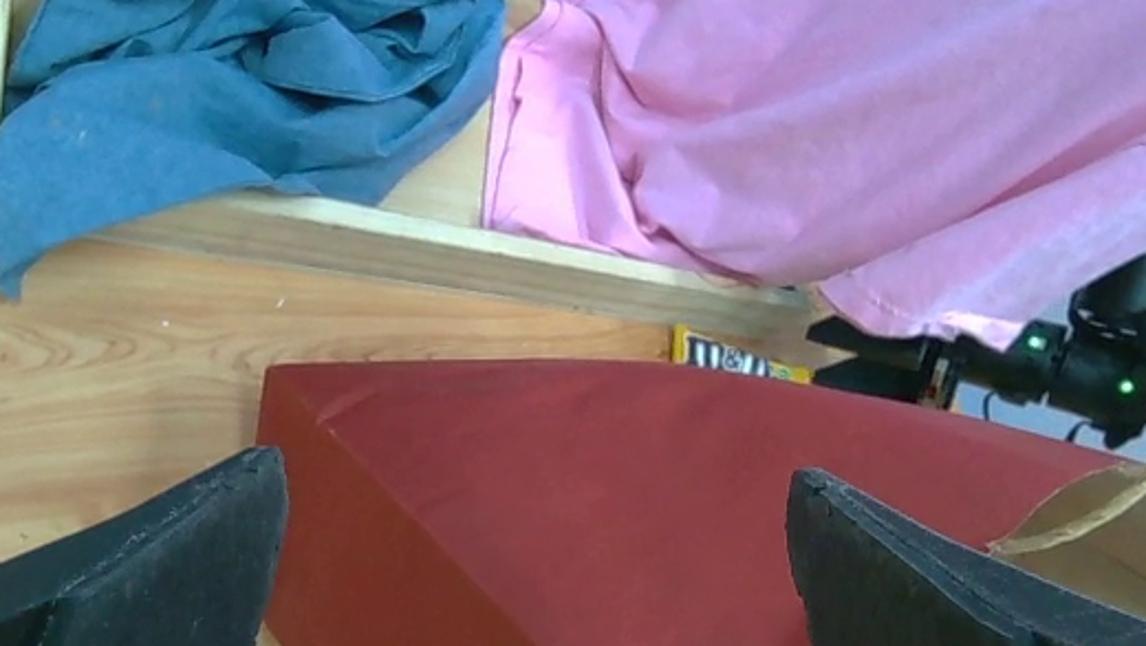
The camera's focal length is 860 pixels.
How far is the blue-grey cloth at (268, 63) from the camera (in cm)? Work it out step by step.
True span ≈ 25.7 cm
Endpoints: (12, 63), (496, 63)
Span in pixels = 496 - 12 = 484 px
Depth = focal length · true span / span in pixels = 860 · 25.7 / 484 = 45.7 cm
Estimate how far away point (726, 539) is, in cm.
26.5
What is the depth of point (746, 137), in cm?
57.9
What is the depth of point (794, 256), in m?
0.597
